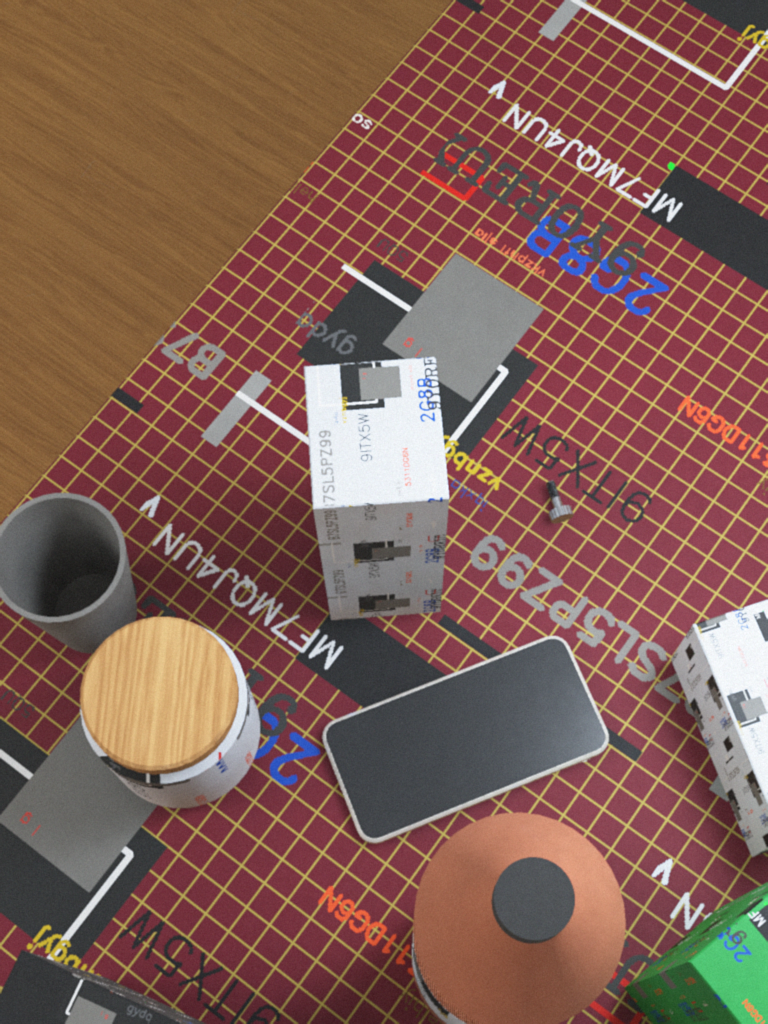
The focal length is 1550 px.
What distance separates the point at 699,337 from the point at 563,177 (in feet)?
0.475

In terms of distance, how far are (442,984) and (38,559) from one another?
37.9 cm

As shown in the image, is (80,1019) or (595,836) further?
(595,836)

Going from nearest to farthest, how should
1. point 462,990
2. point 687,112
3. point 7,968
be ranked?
point 462,990 → point 7,968 → point 687,112

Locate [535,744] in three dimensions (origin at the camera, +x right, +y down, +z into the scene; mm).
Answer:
(88, 134, 896)

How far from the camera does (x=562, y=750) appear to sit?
895 mm

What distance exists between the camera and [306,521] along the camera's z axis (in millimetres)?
954

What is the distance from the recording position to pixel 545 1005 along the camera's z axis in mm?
619

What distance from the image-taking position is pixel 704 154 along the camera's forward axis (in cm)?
104.0

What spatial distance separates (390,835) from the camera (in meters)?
0.880

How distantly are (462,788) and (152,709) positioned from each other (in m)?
0.192

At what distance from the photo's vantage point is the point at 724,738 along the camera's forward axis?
85.9 cm

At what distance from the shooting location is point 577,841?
647 millimetres

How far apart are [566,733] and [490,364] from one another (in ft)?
0.798

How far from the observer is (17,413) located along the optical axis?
6.614 ft

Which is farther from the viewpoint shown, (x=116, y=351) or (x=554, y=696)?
(x=116, y=351)

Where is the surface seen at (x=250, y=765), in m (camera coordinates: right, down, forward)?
(-0.077, 0.147, 0.896)
